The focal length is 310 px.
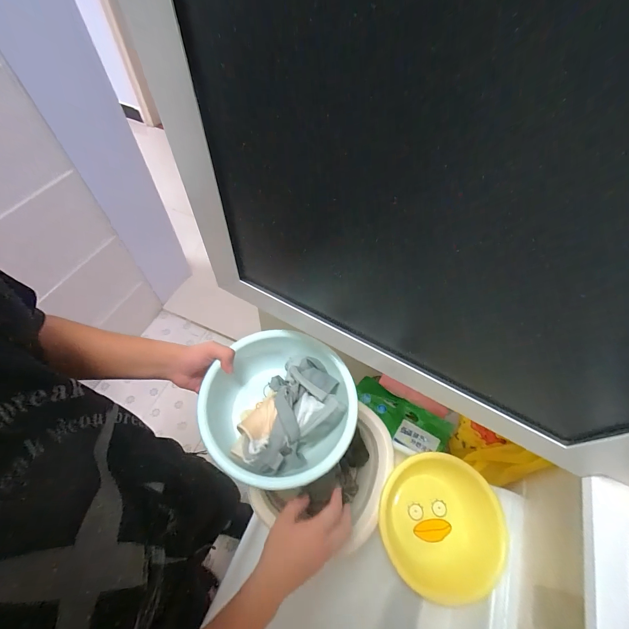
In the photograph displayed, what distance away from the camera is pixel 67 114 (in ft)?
4.026

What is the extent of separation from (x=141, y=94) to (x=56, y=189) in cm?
155.5

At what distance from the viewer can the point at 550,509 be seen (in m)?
0.554

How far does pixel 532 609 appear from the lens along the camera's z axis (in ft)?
1.613

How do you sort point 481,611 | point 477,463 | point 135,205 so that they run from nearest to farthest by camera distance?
point 481,611 < point 477,463 < point 135,205

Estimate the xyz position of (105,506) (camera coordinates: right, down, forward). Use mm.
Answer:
(-210, 193, 309)

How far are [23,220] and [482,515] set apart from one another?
155.8 centimetres

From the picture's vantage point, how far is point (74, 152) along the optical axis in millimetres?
1302

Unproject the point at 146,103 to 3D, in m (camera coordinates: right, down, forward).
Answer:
(-1.158, -1.462, 2.124)

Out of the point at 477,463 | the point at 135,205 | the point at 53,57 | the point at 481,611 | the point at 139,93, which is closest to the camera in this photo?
the point at 481,611

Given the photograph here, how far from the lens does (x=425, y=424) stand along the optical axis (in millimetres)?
805

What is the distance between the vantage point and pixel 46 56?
1.088 metres

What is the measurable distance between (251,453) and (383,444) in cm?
31.8

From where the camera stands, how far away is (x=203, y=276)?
6.153 ft

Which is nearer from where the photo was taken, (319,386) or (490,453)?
(319,386)

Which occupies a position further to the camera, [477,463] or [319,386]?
[477,463]

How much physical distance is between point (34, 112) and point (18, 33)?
49.2 centimetres

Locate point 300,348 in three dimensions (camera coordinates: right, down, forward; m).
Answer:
(-0.025, 0.058, 0.526)

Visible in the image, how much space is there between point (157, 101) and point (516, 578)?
0.854 metres

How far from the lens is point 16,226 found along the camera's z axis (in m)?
1.040

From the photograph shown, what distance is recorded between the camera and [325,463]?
0.416 metres

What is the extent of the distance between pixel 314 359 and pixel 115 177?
1.380m

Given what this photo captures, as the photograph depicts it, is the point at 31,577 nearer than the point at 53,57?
Yes
